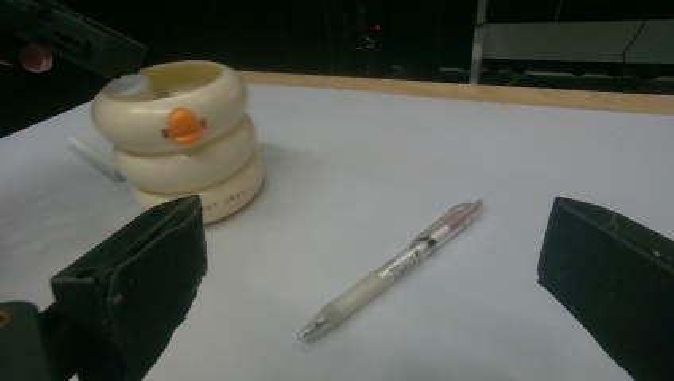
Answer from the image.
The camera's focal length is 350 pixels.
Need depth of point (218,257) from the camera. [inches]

Approximately 9.3 inches.

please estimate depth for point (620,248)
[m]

Approximately 0.062 meters.

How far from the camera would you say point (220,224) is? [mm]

Approximately 265 millimeters.

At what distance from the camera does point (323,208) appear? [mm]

Approximately 265 millimeters.

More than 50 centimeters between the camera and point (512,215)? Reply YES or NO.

NO.

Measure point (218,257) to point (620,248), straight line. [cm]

Approximately 22.2 centimeters.

